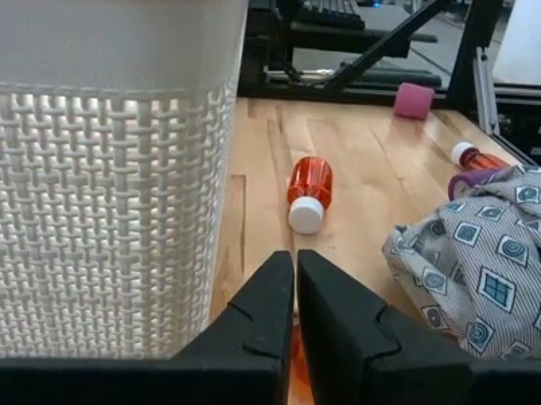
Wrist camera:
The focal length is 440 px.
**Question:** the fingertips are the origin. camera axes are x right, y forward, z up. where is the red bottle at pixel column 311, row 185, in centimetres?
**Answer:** (4.1, 30.2, 2.4)

